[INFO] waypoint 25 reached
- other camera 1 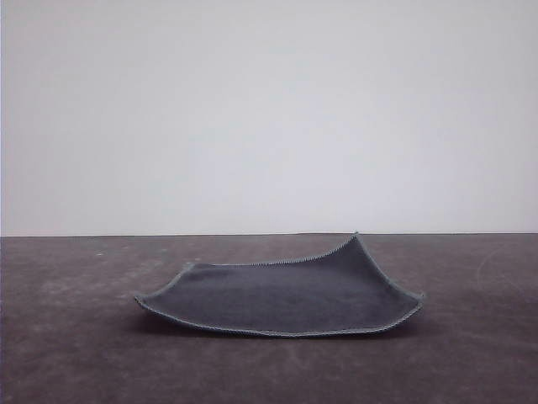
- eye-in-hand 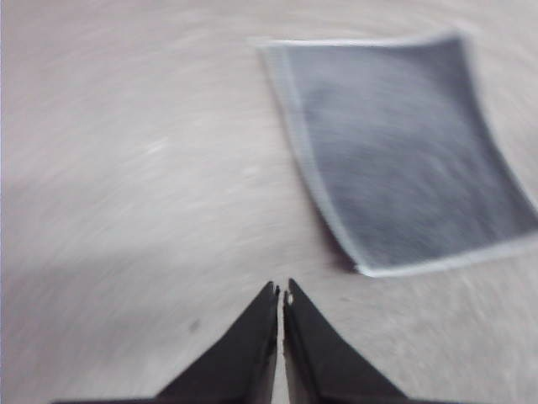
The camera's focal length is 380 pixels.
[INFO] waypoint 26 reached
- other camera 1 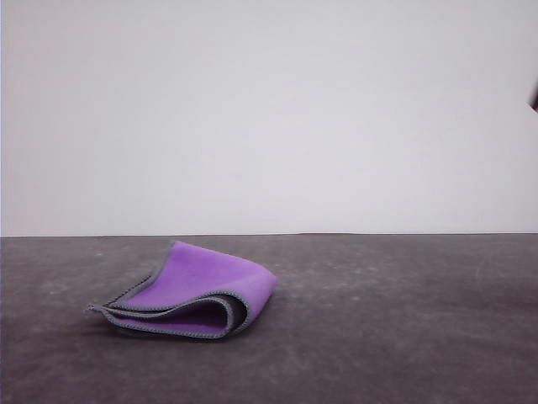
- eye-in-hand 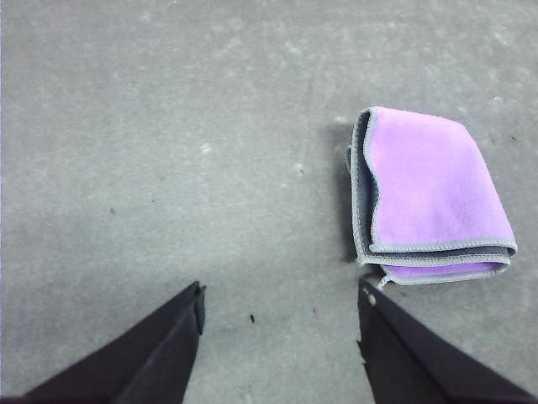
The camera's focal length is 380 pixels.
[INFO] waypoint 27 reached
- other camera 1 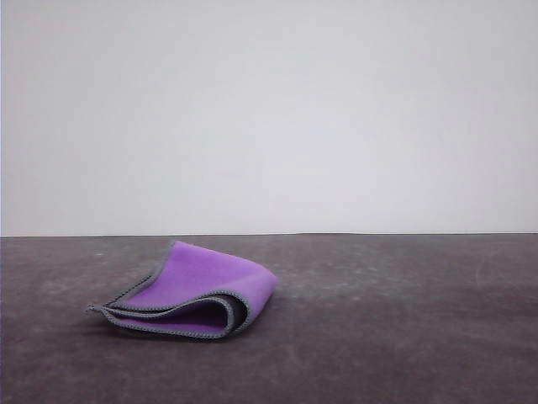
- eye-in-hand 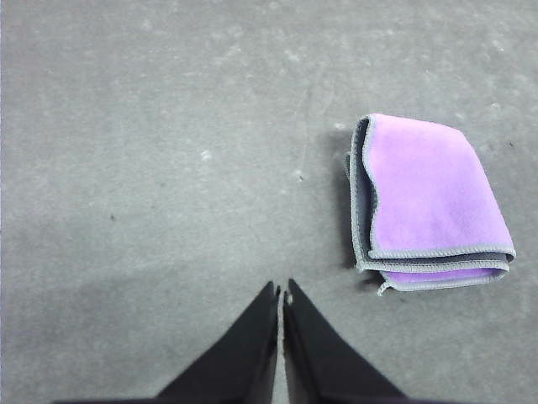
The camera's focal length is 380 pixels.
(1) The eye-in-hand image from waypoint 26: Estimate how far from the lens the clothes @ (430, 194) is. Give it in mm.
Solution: 307 millimetres.
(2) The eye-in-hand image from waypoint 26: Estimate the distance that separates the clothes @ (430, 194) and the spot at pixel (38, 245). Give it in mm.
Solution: 289 millimetres.
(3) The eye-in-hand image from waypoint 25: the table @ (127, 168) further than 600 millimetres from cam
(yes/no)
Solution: No.
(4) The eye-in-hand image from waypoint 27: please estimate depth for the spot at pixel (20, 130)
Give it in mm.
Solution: 296 millimetres.
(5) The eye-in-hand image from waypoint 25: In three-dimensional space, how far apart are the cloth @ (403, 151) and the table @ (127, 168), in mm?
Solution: 251 millimetres.
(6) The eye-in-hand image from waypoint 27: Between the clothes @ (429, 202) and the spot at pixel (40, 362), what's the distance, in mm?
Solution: 283 millimetres.
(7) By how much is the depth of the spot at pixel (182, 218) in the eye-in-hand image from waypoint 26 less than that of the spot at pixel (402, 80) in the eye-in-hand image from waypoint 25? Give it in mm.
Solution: 137 millimetres.
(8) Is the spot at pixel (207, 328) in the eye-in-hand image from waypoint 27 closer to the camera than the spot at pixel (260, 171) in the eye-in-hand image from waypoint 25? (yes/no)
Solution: Yes.
